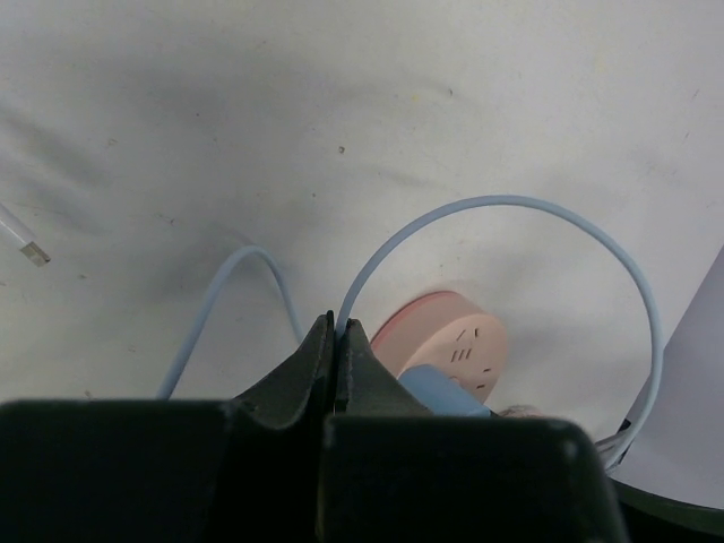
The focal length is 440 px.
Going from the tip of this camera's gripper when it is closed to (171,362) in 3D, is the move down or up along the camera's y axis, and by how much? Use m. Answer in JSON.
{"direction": "down", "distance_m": 0.020}

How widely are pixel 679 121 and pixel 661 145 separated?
1.02 inches

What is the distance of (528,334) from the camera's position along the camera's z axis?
35.7cm

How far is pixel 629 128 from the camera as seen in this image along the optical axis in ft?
1.034

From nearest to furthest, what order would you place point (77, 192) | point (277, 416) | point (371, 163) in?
point (277, 416)
point (77, 192)
point (371, 163)

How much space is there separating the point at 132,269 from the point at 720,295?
75.2 centimetres

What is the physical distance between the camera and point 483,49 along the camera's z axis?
21.1 cm

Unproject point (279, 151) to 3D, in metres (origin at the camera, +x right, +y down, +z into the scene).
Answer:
(-0.032, -0.049, 0.175)

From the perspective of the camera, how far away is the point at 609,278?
40.3 cm

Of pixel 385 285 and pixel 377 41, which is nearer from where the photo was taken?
pixel 377 41

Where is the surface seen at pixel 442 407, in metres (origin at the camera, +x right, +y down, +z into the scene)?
(0.043, 0.069, 0.228)

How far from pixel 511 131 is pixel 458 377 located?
0.146m

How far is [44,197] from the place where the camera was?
0.138m

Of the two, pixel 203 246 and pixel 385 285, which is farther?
pixel 385 285

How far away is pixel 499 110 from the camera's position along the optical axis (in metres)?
0.234

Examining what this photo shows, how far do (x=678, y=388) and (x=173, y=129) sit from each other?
773mm

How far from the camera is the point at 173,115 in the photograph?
14.9 centimetres

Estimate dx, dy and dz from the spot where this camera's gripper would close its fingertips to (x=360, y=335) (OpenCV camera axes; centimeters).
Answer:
(0.6, -0.1, -2.5)

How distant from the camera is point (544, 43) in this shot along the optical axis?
0.763 ft

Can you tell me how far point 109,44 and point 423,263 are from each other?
6.89 inches

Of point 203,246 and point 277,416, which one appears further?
point 203,246

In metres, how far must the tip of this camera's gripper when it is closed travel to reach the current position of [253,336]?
0.072

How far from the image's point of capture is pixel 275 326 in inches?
8.30

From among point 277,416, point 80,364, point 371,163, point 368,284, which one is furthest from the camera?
point 368,284

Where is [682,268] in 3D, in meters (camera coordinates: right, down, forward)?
(0.373, -0.007, 0.507)

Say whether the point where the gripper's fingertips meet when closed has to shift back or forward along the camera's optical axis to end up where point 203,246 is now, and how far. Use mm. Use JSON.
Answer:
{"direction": "forward", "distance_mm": 25}

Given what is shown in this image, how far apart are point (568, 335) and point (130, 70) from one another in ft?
1.285
